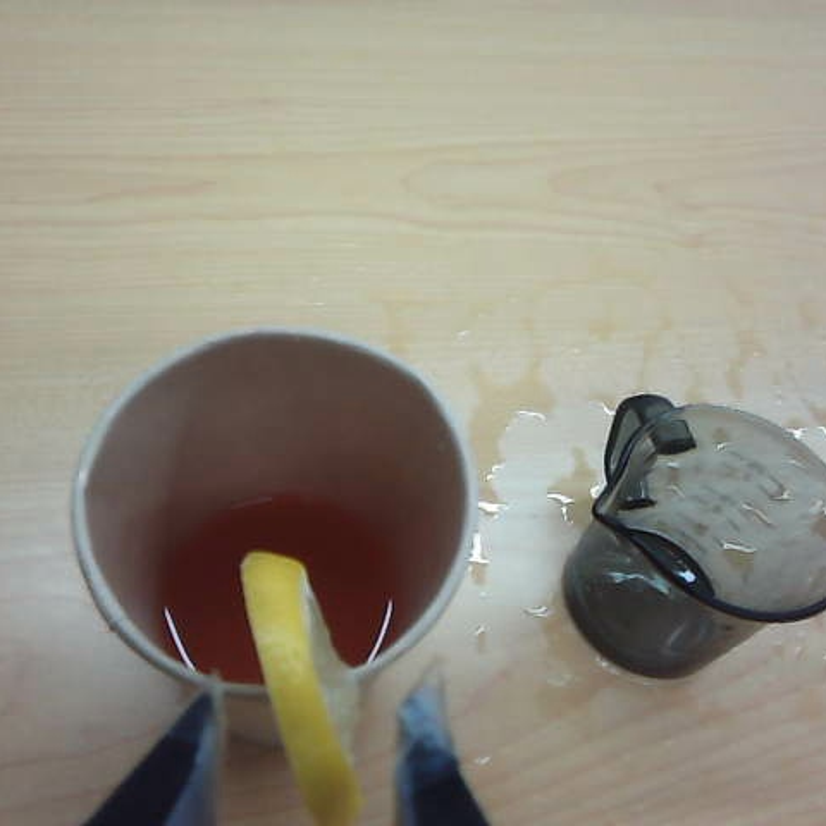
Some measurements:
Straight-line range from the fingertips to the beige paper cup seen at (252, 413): 3.6 inches.
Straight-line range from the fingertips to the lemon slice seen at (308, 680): 0.6 inches.
